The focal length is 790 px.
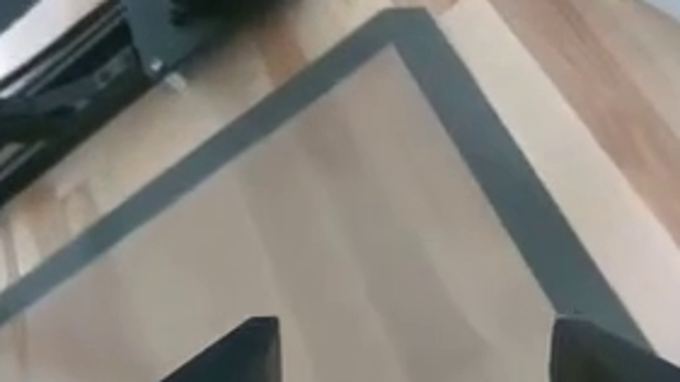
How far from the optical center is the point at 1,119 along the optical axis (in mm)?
516

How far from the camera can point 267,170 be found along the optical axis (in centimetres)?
45.4

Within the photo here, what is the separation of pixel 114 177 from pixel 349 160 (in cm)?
17.8

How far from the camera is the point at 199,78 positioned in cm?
51.5

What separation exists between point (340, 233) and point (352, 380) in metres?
0.08

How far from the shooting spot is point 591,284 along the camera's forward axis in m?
0.34

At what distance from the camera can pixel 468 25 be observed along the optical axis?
0.42m

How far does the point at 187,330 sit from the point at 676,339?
253 millimetres

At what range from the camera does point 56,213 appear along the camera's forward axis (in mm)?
532

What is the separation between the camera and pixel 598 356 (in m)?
0.09

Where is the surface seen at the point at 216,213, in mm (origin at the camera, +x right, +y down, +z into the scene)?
(-72, 14, 459)

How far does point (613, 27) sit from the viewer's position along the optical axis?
1.249ft

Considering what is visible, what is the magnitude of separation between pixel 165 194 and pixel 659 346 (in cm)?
29.9

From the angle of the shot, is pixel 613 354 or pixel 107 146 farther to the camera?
pixel 107 146

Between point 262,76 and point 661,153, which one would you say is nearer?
point 661,153

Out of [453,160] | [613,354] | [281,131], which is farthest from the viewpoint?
[281,131]

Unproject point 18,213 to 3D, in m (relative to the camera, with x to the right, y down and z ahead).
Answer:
(-0.227, 0.016, 0.554)

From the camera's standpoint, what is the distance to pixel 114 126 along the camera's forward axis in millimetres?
539

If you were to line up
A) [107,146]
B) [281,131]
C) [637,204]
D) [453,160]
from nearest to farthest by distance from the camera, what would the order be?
[637,204] → [453,160] → [281,131] → [107,146]

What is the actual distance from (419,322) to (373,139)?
0.354 feet

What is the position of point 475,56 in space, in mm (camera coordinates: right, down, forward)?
(71, -70, 415)

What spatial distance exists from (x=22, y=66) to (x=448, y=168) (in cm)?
37.8

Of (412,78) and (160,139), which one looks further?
(160,139)
